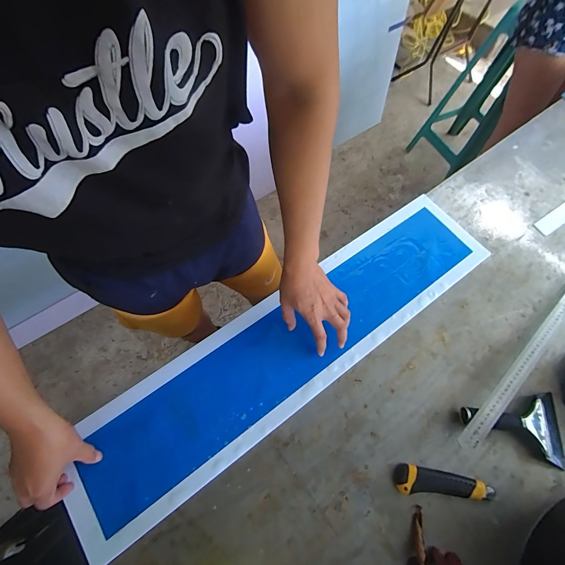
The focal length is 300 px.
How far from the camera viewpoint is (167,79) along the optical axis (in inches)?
8.54

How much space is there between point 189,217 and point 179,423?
1.118ft

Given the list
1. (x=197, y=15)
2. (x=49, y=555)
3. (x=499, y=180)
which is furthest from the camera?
(x=499, y=180)

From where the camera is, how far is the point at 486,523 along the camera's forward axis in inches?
18.44

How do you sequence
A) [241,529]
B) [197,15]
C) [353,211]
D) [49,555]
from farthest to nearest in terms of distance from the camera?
[353,211], [49,555], [241,529], [197,15]

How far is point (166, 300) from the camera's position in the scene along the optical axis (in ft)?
1.862

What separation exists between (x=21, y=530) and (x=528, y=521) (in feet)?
2.865

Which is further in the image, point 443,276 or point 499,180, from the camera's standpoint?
point 499,180

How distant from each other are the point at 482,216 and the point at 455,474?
551mm

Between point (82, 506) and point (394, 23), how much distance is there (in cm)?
199.9

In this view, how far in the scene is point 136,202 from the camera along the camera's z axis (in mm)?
308

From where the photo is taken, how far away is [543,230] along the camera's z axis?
715 mm

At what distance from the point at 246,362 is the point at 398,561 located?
0.374 metres

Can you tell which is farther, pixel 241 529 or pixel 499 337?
pixel 499 337

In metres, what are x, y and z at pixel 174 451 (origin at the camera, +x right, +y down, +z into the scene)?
(-0.175, 0.273, 0.479)

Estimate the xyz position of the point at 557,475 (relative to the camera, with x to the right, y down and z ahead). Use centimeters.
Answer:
(45.7, 32.1, 50.7)

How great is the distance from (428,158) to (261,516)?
194.1 centimetres

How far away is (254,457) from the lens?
0.485 metres

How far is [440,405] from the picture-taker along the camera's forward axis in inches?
21.26

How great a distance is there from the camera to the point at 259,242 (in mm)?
642

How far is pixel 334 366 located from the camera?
1.819ft

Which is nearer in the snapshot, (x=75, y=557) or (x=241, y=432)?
(x=241, y=432)

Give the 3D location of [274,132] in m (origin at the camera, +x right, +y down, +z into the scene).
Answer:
(-0.011, -0.190, 0.393)
